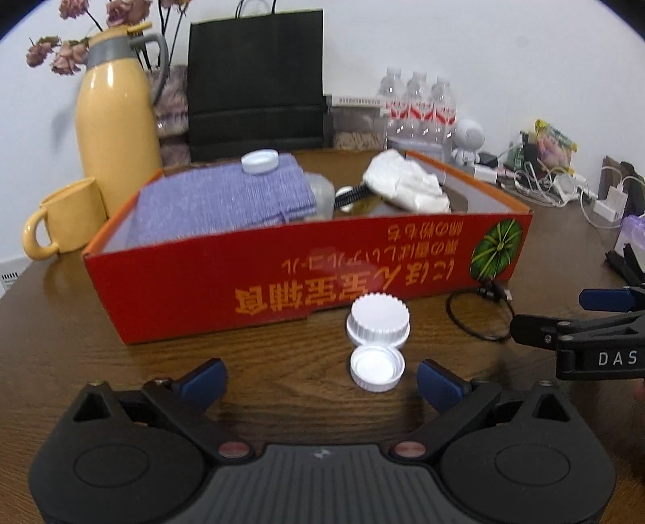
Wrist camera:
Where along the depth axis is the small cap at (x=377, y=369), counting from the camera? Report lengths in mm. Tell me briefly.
The range from the camera to the small cap at (x=377, y=369) is 157 mm.
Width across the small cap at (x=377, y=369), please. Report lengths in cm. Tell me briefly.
The estimated width of the small cap at (x=377, y=369) is 3.0 cm.
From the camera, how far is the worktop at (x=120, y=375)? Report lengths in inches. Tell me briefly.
Seen from the camera, the worktop at (x=120, y=375) lies at a depth of 6.1 in.
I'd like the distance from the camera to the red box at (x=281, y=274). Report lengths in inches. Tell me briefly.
The distance from the camera to the red box at (x=281, y=274) is 6.7 in.
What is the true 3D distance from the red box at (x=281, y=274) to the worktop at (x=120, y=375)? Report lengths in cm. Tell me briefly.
Straight-line distance, the red box at (x=281, y=274) to the worktop at (x=120, y=375): 12.4 cm.
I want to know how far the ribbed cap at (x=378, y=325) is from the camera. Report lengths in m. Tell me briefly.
Seen from the camera, the ribbed cap at (x=378, y=325) lies at a depth of 0.174 m.
